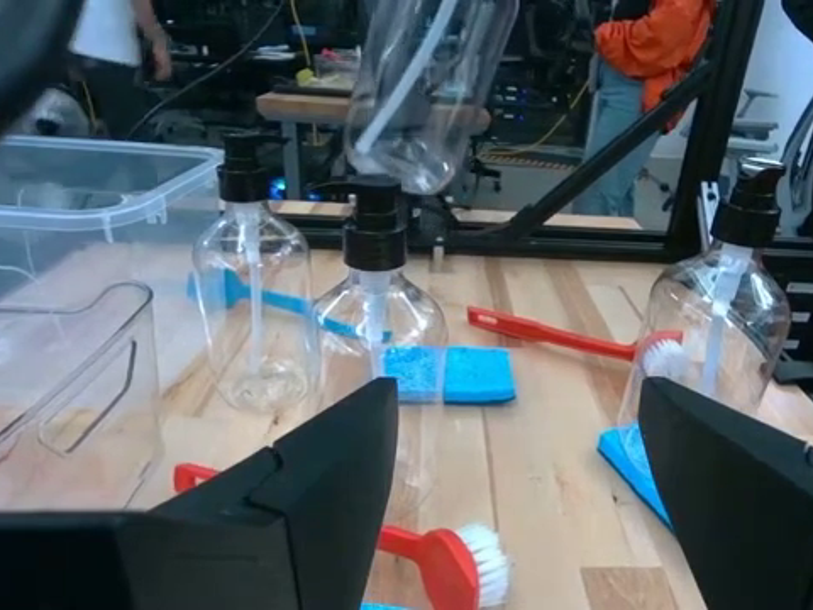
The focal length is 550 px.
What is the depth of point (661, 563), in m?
0.294
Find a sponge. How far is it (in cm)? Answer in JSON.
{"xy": [478, 375], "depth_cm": 41.9}
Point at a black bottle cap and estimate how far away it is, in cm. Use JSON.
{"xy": [746, 217], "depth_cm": 26.4}
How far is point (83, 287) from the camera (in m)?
0.322
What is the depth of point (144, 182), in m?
0.433
